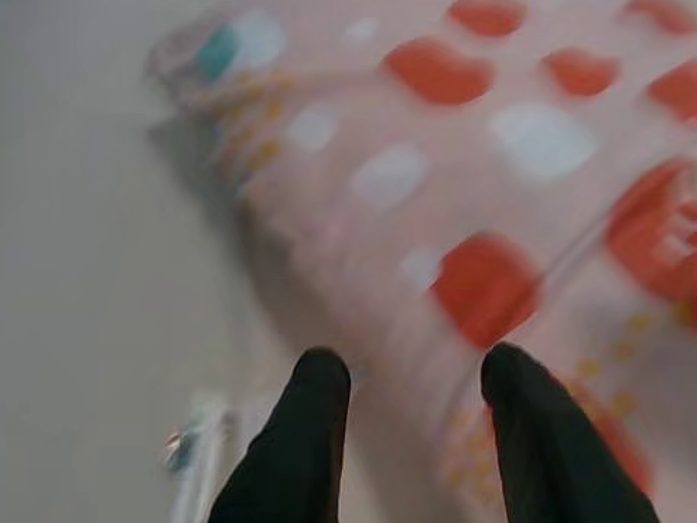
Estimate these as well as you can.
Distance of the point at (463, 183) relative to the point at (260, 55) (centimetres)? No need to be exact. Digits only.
19

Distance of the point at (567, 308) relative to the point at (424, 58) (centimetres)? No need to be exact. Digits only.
18

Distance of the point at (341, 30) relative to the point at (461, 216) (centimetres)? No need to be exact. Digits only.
17

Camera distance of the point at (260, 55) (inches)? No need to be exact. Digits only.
16

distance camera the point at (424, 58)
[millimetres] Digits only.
339

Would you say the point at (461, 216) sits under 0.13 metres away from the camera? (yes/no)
no

